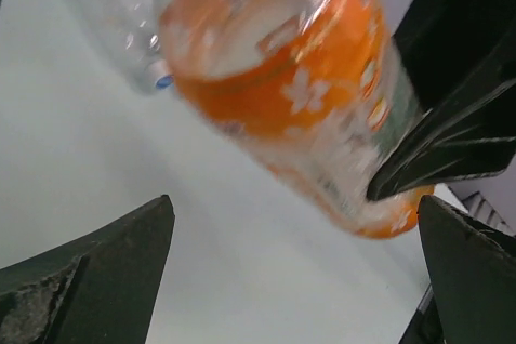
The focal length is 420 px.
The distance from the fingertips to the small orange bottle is 54 mm.
